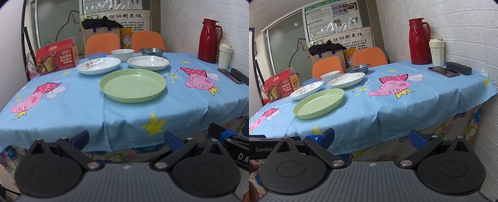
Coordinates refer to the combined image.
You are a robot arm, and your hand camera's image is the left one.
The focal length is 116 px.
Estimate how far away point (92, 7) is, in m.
1.068
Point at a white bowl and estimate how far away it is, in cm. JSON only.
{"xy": [122, 54], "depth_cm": 49.2}
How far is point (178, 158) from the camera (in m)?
0.065
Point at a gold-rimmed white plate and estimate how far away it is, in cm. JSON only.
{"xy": [148, 62], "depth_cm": 48.3}
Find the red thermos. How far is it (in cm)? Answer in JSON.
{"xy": [209, 41], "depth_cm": 50.0}
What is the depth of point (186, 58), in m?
0.595
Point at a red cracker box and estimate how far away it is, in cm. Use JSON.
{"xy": [57, 57], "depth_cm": 47.0}
